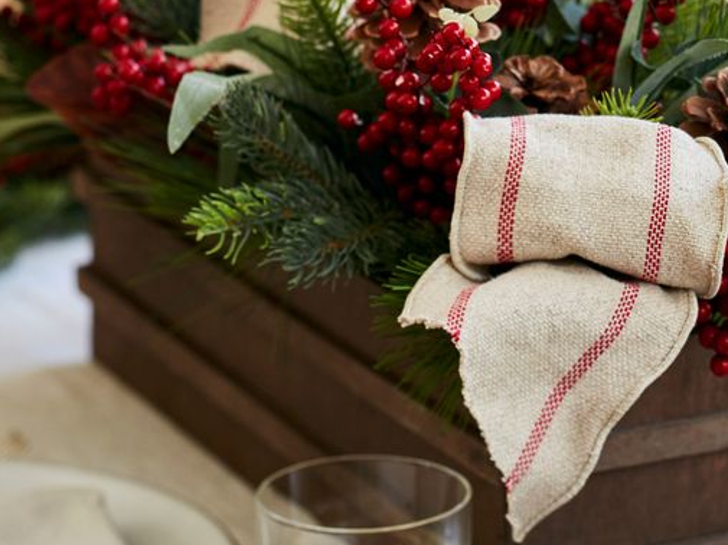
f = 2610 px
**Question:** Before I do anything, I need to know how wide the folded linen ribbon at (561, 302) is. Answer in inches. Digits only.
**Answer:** 3.6

